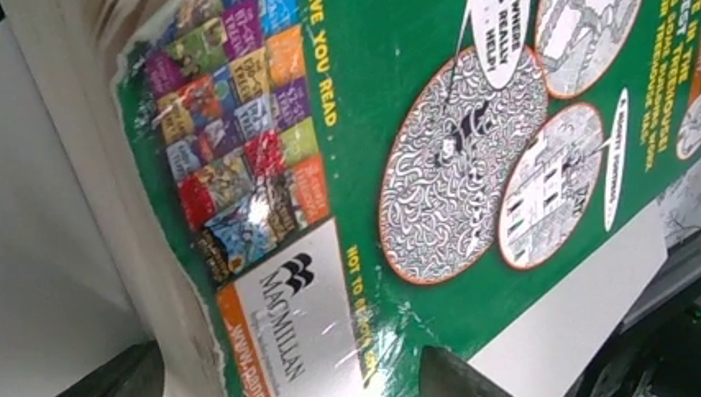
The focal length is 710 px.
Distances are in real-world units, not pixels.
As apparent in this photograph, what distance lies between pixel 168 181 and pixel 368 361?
74 millimetres

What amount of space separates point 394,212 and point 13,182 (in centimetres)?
7.2

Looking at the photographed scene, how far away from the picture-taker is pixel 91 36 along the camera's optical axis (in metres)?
0.092

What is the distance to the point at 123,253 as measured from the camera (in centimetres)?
12.6

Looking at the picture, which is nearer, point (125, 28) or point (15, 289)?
point (125, 28)

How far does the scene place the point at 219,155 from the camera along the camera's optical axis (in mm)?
108

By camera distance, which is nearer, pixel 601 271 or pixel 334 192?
pixel 334 192

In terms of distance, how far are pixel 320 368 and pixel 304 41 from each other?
6.9cm

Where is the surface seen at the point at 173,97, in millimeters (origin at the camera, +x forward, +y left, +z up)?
(98, 25, 14)

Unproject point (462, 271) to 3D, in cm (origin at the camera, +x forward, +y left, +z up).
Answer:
(17.2, -2.7, -1.8)

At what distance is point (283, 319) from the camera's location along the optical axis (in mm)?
132

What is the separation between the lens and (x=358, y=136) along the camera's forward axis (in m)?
0.129

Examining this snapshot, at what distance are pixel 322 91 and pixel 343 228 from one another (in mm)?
29

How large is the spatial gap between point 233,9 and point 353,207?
4.8 cm

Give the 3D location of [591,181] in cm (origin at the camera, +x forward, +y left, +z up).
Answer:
(20.3, -6.7, 0.4)

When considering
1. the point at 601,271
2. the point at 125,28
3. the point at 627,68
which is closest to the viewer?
the point at 125,28

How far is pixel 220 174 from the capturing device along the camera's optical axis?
0.360ft

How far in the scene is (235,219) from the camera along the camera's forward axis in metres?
0.115

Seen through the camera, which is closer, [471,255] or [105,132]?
[105,132]

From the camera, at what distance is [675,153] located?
0.236 metres

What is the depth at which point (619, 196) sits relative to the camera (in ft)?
0.720

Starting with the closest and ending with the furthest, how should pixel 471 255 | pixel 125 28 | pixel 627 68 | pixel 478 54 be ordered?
pixel 125 28
pixel 478 54
pixel 471 255
pixel 627 68

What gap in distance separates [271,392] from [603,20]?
0.382 feet
